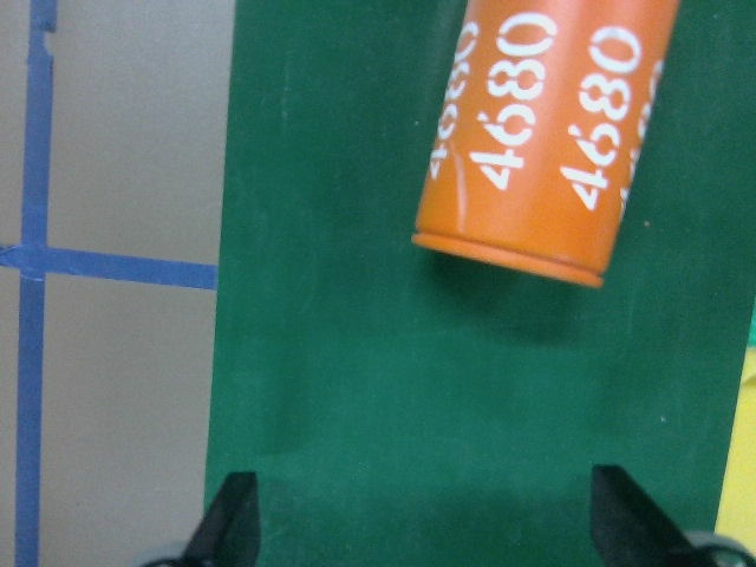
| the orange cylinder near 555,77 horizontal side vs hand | right |
